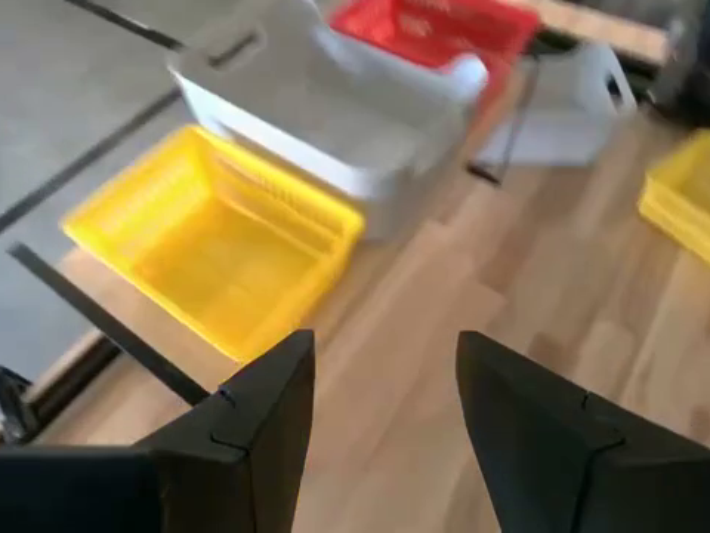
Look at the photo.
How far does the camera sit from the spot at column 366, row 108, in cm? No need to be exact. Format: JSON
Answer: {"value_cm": 43}
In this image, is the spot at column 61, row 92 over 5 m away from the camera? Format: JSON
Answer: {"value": false}
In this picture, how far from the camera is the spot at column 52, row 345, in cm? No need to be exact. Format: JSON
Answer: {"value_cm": 138}
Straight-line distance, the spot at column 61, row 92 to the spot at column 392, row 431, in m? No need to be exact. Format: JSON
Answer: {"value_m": 2.29}
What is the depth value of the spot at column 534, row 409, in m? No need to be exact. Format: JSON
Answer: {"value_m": 0.07}
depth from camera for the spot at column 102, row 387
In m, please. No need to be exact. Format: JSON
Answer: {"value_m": 0.44}
